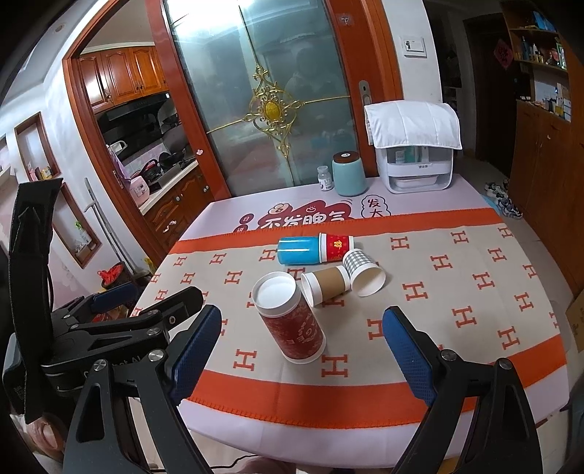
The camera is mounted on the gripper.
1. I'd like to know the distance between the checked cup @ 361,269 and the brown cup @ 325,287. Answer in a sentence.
The vector from the checked cup @ 361,269 to the brown cup @ 325,287 has a length of 75 millimetres.
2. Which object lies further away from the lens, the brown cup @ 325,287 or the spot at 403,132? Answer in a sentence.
Between the brown cup @ 325,287 and the spot at 403,132, the one lying at greater depth is the spot at 403,132.
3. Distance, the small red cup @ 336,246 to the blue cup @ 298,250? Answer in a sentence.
Measured point to point, the small red cup @ 336,246 and the blue cup @ 298,250 are 89 millimetres apart.
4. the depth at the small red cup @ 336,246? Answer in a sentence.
The z-distance from the camera to the small red cup @ 336,246 is 498 millimetres.
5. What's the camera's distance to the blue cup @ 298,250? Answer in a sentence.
The z-distance from the camera to the blue cup @ 298,250 is 521 millimetres.
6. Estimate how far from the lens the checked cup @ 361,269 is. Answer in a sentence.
From the viewpoint of this photo, the checked cup @ 361,269 is 410 millimetres away.
